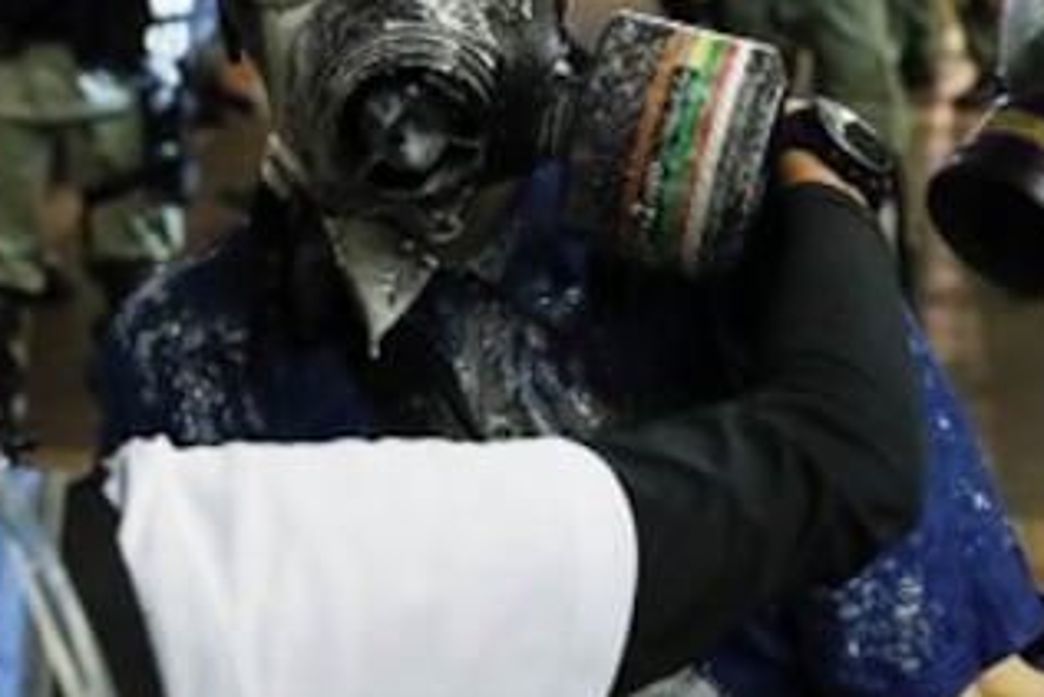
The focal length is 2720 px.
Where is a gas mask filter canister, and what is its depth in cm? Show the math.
Location: (669, 143)
Opposite edges: (652, 265), (685, 24)
Apparent size = sqrt((685 - 652)^2 + (265 - 24)^2) = 243 px
Actual size ≈ 9.8 cm
Depth = focal length * actual size / apparent size = 2720 * 9.8 / 243 = 109.7 cm
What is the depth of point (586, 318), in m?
1.189
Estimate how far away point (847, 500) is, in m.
1.009
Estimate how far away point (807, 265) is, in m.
1.071
